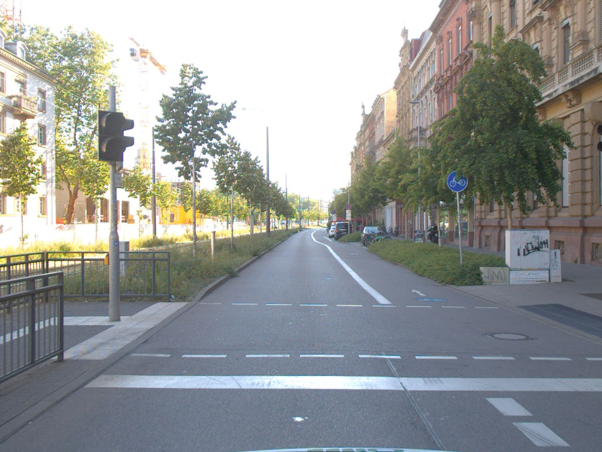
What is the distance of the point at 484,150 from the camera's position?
1832cm

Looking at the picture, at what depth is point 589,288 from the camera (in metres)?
14.6

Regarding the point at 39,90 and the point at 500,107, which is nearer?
the point at 500,107

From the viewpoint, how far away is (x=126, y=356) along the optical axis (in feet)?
23.8

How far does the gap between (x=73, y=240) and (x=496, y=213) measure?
2493cm

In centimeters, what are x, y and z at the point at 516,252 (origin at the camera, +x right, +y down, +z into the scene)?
(604, 72, 1686)

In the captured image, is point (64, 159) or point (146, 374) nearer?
point (146, 374)

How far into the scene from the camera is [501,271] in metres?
16.9

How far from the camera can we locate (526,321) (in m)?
10.3

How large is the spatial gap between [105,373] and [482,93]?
15.6 meters

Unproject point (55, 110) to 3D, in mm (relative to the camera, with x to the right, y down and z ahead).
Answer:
(-24278, -10878, 61037)

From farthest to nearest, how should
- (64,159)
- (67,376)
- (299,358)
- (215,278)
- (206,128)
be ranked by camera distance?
(64,159)
(206,128)
(215,278)
(299,358)
(67,376)

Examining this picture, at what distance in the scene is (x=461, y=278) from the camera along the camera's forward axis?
17243 mm

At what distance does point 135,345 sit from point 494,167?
1238 centimetres

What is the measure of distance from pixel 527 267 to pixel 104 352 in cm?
1295

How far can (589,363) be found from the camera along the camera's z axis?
7.02m

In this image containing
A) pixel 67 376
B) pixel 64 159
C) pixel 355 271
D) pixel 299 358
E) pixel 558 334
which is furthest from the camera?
pixel 64 159

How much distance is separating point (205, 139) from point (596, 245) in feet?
46.7

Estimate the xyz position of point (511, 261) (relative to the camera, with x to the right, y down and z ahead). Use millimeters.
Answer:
(5917, 963, 16883)

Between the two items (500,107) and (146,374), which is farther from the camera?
(500,107)

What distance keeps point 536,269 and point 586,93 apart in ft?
28.3

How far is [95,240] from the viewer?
4095cm

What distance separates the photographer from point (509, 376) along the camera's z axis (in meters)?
6.34
